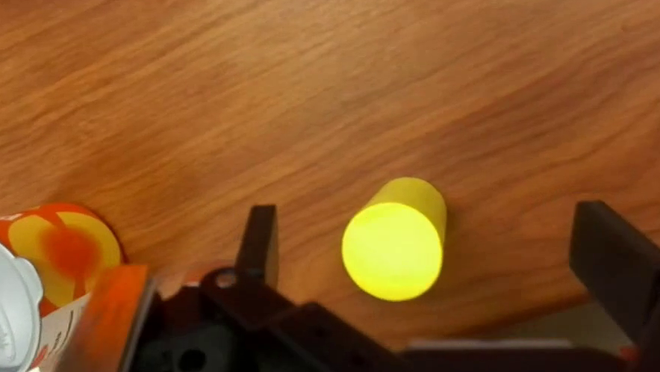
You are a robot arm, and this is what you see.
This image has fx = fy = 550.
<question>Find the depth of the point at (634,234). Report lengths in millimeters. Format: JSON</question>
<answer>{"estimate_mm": 135}</answer>
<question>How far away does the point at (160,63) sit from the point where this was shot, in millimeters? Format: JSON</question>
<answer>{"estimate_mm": 242}</answer>
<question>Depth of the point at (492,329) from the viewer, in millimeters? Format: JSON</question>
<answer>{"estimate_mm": 223}</answer>
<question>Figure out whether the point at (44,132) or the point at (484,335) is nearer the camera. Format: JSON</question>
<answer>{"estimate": "point at (484,335)"}</answer>
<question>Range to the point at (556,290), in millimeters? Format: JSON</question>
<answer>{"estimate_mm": 214}</answer>
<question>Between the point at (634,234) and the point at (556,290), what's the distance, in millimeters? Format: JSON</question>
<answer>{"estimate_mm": 85}</answer>
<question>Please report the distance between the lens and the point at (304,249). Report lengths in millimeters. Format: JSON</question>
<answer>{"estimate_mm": 239}</answer>
